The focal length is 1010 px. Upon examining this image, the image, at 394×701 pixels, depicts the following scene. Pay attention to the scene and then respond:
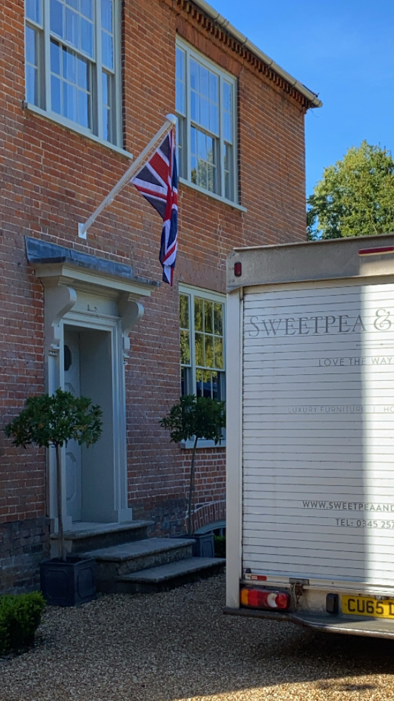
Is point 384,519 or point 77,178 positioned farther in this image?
point 77,178

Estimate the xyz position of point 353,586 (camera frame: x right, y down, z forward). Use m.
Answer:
(1.10, 1.66, 7.12)

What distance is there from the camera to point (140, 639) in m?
8.48

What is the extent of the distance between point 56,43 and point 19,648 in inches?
279

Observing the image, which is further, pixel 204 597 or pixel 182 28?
pixel 182 28

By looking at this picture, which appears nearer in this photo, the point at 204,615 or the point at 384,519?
the point at 384,519

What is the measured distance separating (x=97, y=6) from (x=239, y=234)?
4803 millimetres

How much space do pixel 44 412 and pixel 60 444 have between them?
1.38 feet

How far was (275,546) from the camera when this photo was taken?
7.50 metres

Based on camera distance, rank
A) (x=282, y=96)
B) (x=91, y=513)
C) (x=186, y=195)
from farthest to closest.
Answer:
(x=282, y=96)
(x=186, y=195)
(x=91, y=513)

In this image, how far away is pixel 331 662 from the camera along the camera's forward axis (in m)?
7.70

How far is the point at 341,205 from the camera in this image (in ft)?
144

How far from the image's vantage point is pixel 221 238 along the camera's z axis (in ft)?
51.8

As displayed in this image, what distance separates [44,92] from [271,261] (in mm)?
4990

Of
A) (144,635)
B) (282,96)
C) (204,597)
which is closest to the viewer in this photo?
(144,635)

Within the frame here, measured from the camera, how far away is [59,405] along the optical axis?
9857mm

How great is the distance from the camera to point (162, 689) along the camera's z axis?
6.84 metres

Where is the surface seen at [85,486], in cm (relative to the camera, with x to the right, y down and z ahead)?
(-139, 170, 1257)

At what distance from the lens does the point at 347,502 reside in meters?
7.25

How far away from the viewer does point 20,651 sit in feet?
26.4

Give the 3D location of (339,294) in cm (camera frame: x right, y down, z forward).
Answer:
(104, -40, 743)

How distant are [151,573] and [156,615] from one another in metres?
1.47

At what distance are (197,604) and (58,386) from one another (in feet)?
9.45
